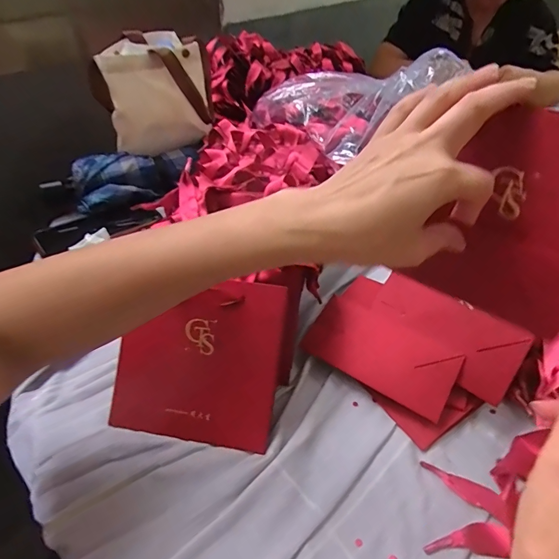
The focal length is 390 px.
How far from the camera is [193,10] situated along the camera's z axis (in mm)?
861

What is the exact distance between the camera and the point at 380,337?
1.236ft

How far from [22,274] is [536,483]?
0.308 meters

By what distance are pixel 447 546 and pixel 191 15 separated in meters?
1.020

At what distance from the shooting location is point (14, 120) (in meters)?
0.616

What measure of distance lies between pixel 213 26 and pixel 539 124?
0.933 meters

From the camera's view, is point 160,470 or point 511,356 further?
point 511,356

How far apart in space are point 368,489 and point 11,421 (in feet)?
1.002

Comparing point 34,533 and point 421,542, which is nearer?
point 421,542

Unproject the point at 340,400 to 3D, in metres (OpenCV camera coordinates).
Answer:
(0.056, 0.112, 0.357)

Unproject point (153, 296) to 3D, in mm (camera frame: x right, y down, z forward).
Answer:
(-78, 11, 239)

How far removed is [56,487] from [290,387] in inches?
7.97

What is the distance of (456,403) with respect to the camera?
0.346 metres

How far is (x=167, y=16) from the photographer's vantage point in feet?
2.537

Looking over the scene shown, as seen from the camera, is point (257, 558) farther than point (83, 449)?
No

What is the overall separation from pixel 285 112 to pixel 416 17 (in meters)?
0.896

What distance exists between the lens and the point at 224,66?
84.1 cm

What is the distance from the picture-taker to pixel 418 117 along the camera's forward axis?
0.228 meters

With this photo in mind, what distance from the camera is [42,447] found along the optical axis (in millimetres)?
311

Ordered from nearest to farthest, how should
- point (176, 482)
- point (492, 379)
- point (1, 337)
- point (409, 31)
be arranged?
point (1, 337) < point (176, 482) < point (492, 379) < point (409, 31)

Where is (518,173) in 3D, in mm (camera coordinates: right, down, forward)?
(154, -68, 249)

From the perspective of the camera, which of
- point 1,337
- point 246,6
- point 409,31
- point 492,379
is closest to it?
point 1,337

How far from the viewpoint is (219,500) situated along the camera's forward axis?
0.291 metres
